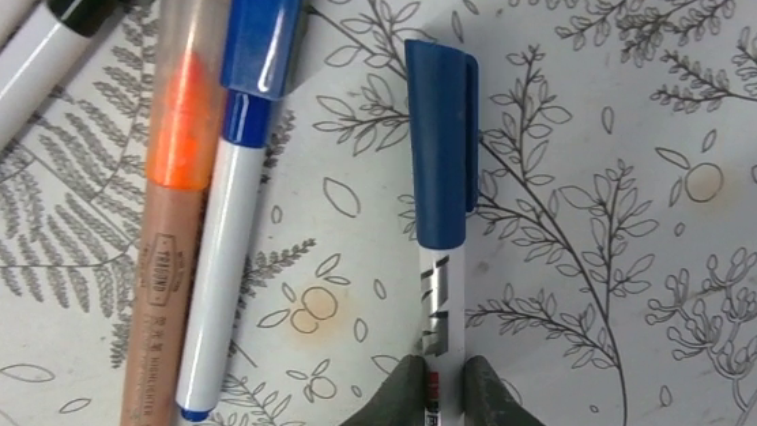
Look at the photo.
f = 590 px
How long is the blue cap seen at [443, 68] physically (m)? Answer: Maybe 0.041 m.
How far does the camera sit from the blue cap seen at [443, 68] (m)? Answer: That's 0.111 m.
